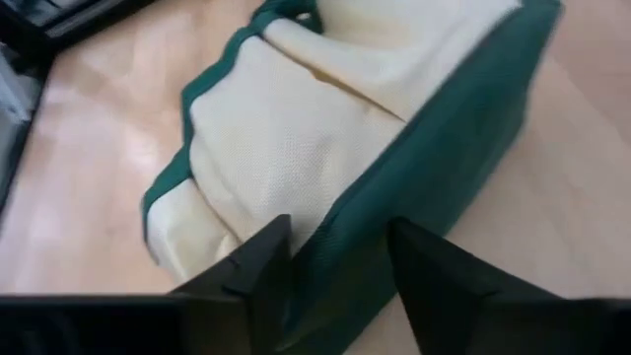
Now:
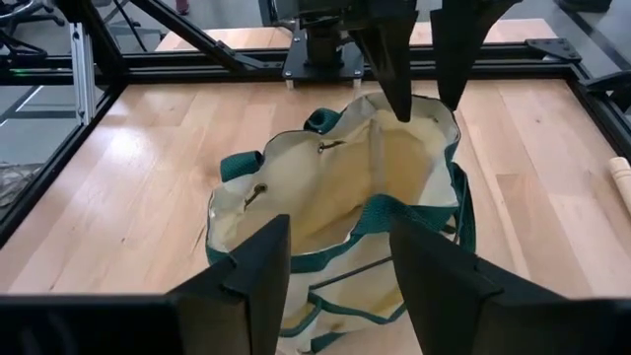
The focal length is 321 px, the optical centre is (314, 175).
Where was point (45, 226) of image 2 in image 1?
[16, 253]
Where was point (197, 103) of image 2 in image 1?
[140, 34]
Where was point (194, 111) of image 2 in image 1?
[141, 45]
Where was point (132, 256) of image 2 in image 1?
[127, 246]
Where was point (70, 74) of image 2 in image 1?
out of view
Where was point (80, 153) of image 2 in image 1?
[29, 154]
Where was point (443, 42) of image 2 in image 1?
moved
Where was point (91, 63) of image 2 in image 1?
out of view
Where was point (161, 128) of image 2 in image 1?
[109, 83]
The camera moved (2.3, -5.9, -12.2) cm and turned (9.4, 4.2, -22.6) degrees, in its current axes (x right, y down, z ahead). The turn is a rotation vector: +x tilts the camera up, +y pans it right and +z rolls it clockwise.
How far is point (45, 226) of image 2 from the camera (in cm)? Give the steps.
Match in image 1: (16, 253)
Lens distortion: small
Corrected for the turn = (16, 253) rotated by (-9.4, -4.2, 22.6) degrees = (-58, 177)
Parallax in x = -58 - 45 = -103 px
Pixels from centre = -58 - 314 = -372 px
Depth = (focal length * move right - pixels from centre * move ahead) / parallax = (321 * 2.3 - (-372) * (-12.2)) / (-103) = (738.3 - 4538.4) / (-103) = -3800.1 / (-103) = 36.9 cm
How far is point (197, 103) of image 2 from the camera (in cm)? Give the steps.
Match in image 1: (140, 34)
Lens distortion: small
Corrected for the turn = (140, 34) rotated by (-9.4, -4.2, 22.6) degrees = (179, 31)
Parallax in y = 31 - 103 = -72 px
Pixels from centre = 31 - 175 = -144 px
Depth = (focal length * move down - pixels from centre * move ahead) / parallax = (321 * (-5.9) - (-144) * (-12.2)) / (-72) = (-1893.9 - 1756.8) / (-72) = -3650.7 / (-72) = 50.7 cm
